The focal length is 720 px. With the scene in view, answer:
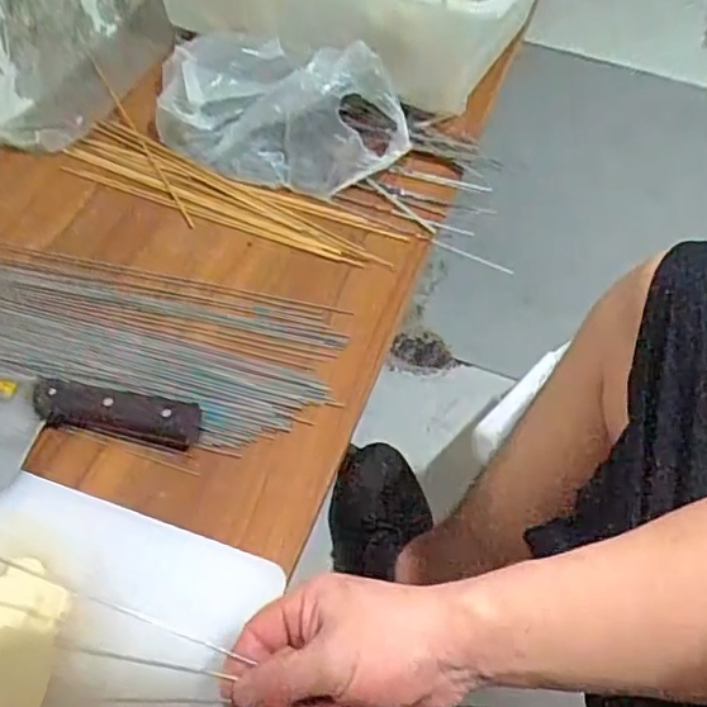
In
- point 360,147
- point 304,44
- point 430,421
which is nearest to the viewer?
point 360,147

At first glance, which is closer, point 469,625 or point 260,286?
point 469,625

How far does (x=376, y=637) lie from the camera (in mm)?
356

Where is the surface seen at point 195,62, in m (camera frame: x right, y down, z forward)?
(-0.153, -0.281, 0.696)

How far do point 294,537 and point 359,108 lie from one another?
418mm

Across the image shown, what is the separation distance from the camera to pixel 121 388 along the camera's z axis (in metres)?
0.541

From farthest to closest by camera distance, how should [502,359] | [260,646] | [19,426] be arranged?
[502,359], [19,426], [260,646]

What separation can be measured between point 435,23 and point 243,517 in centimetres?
46.9

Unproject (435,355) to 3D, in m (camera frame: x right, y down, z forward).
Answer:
(0.107, 0.002, 0.943)

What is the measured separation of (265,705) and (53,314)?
0.357 metres

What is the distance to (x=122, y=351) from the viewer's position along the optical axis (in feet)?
1.842

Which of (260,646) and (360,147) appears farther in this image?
(360,147)

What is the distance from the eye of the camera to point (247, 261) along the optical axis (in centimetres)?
62.3

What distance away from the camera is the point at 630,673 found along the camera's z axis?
0.339 metres

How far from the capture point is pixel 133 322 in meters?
0.580

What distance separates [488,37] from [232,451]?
0.451 m

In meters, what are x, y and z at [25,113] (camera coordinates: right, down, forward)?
(-0.320, -0.235, 0.703)

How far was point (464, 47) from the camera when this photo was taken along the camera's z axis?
68.9 centimetres

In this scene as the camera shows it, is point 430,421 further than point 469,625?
Yes

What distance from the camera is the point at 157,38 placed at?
78.8 cm

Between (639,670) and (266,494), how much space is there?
25.4cm

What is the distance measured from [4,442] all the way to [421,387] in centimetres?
52.4

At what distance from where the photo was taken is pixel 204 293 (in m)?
0.596
